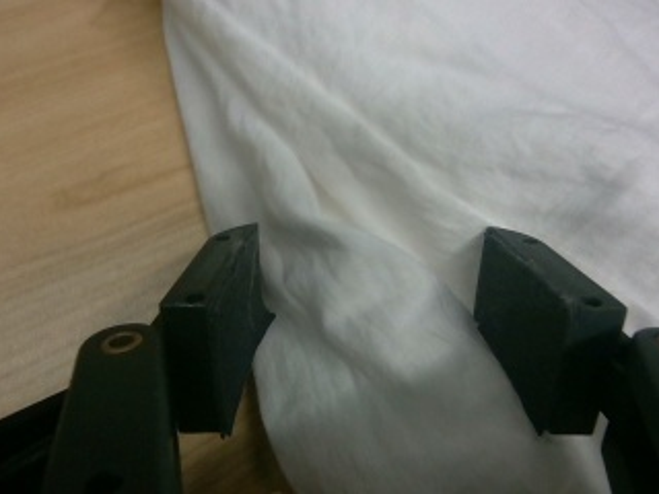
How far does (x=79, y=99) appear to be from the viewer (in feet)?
0.418

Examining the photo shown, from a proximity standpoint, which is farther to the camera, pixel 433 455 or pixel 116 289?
pixel 116 289

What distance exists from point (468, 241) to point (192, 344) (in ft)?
0.216

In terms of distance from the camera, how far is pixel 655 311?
104mm

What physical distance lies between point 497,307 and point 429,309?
0.014 m

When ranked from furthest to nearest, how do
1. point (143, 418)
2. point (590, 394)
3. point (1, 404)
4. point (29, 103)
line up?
point (29, 103)
point (1, 404)
point (590, 394)
point (143, 418)

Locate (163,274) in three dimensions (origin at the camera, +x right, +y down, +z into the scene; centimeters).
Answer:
(-4.1, 0.7, 11.0)

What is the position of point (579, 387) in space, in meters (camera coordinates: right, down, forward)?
(0.041, 0.023, 0.072)

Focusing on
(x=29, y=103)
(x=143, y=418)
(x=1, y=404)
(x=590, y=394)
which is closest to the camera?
(x=143, y=418)

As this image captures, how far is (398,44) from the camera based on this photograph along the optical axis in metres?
0.139

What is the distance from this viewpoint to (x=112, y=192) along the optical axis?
0.384ft

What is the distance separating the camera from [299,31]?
0.131 meters

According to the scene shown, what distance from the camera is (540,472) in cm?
8.4

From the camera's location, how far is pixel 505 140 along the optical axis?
0.123 meters

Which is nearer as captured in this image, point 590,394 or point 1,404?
point 590,394

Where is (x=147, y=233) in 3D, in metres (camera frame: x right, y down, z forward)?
(-0.046, -0.003, 0.114)

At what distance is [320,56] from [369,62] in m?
0.015

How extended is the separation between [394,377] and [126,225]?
7.6 cm

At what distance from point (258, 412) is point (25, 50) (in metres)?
0.128

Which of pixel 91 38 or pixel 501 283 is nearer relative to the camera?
pixel 501 283

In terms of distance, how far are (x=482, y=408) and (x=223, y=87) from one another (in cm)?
9.8

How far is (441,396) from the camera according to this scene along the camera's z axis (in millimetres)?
87

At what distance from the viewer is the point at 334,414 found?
0.085 m
